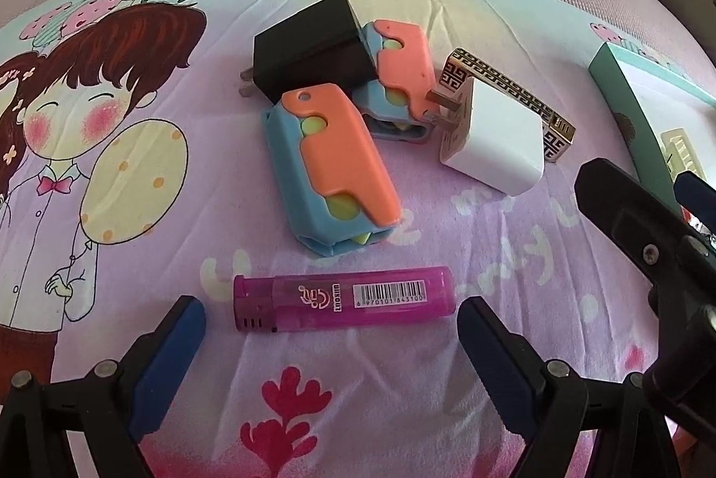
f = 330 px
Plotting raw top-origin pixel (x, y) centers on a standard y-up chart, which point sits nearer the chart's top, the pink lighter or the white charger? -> the pink lighter
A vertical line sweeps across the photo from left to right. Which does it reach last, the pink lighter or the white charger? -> the white charger
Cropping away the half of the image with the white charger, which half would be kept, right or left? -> left
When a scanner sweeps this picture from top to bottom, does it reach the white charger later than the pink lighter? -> no
